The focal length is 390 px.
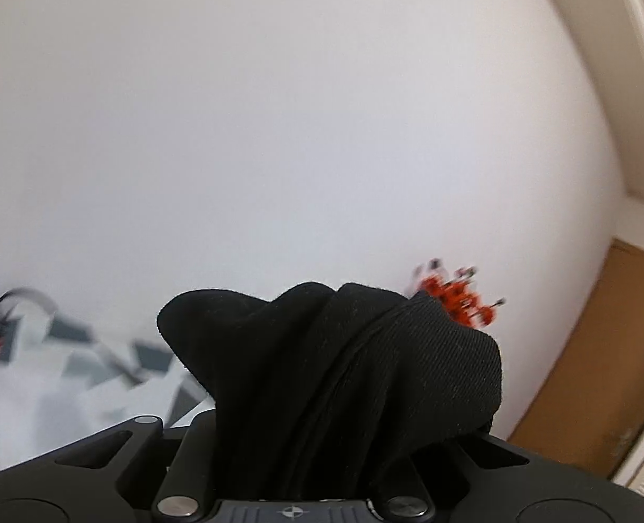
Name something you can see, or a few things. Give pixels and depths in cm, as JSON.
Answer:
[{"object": "white wall", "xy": [264, 135], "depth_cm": 78.0}]

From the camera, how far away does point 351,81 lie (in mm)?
837

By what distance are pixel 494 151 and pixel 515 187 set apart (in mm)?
204

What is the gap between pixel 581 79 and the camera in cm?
137.4

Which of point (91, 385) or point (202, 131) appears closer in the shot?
point (91, 385)

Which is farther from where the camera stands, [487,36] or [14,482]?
[487,36]

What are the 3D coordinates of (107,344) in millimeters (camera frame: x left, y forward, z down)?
(431, 700, 162)

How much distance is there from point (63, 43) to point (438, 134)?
36.30 inches

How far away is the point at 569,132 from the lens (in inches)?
55.49

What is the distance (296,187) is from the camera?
2.810 feet

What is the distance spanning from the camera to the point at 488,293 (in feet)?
4.58

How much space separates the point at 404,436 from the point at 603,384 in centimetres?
261.9

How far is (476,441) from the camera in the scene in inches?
3.09

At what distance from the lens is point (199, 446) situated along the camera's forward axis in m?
0.07

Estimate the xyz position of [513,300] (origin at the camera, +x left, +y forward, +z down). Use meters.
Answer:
(-0.813, 1.526, 0.148)

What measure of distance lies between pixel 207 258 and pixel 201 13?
51.1 cm

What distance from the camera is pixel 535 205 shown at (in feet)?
4.57

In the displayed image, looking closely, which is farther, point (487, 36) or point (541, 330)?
point (541, 330)
